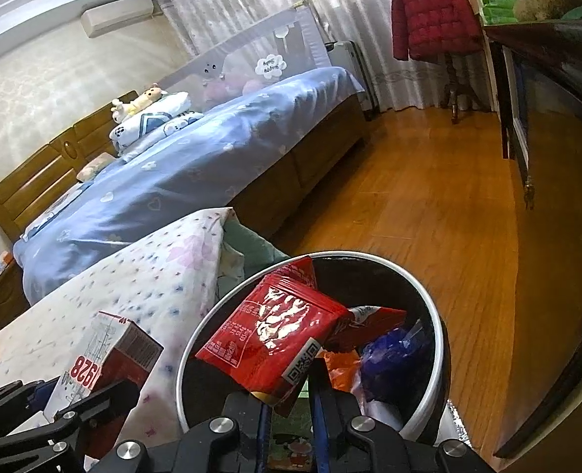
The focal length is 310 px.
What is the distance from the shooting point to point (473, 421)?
45.2 centimetres

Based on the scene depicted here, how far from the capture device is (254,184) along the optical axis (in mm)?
1063

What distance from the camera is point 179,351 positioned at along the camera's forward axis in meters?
0.233

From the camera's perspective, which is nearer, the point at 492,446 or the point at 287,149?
the point at 492,446

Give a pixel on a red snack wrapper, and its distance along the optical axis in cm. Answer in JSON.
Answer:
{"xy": [276, 338], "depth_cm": 9.6}

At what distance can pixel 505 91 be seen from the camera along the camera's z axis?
2.957 ft

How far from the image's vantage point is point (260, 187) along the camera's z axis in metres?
1.088

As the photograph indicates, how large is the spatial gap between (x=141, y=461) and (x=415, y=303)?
0.665ft

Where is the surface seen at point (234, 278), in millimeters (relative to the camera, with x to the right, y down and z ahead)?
(-74, 54, 392)

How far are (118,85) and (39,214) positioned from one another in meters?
1.422

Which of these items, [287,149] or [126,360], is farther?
[287,149]

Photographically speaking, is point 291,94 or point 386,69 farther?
point 386,69

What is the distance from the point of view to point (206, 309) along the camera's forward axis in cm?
29.0

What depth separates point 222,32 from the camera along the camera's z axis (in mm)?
2549

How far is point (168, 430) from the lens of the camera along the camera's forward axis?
16.3 cm

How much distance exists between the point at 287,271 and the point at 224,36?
3286mm

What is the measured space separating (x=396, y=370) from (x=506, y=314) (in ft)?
2.044

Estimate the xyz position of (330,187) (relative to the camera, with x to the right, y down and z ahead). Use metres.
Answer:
(0.187, -0.236, 1.437)
